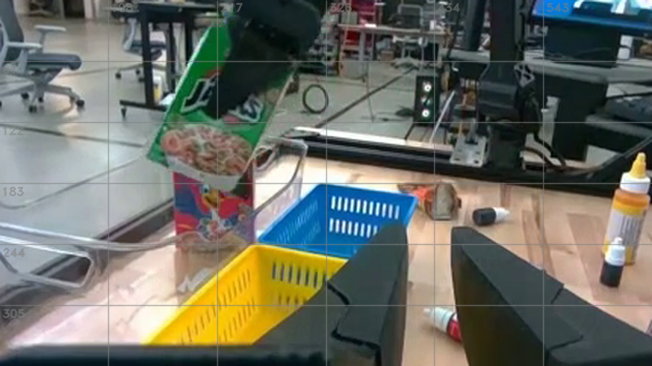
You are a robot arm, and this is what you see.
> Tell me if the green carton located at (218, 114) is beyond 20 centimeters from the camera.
yep
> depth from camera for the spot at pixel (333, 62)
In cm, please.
The spot at pixel (333, 62) sits about 416.9 centimeters away.
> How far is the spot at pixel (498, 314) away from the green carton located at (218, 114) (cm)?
Best guess: 35.8 centimeters.
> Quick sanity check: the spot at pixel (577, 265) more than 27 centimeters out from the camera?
yep
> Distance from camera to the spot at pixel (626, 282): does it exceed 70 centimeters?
nope
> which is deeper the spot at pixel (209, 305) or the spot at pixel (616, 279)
Farther: the spot at pixel (616, 279)
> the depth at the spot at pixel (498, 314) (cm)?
Somewhere near 7.3 centimeters.
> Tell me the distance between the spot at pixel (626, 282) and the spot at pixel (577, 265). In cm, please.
It comes to 5.3 centimeters.
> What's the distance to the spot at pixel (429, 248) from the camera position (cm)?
Maybe 55.4 centimeters.
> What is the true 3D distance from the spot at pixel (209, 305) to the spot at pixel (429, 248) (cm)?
Estimated: 28.0 centimeters.
